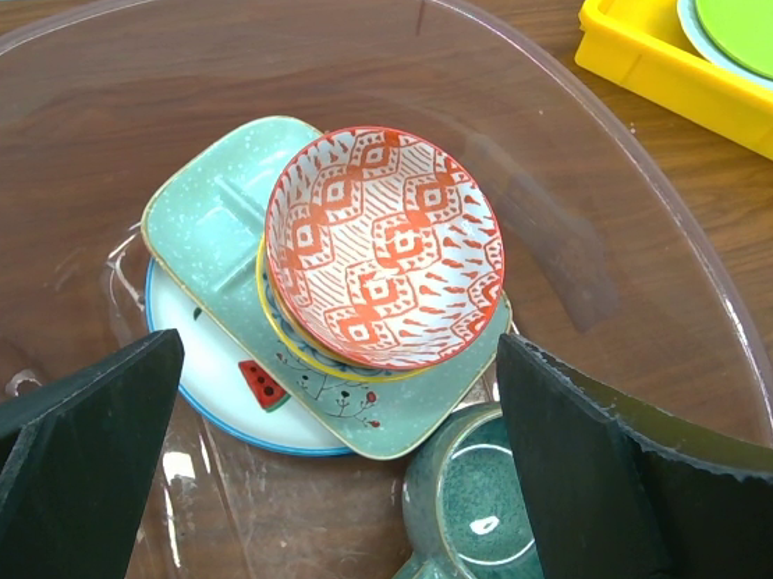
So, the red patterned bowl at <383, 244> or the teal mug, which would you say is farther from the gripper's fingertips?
the teal mug
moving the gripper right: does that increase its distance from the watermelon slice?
yes
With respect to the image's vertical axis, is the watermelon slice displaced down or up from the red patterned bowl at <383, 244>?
down
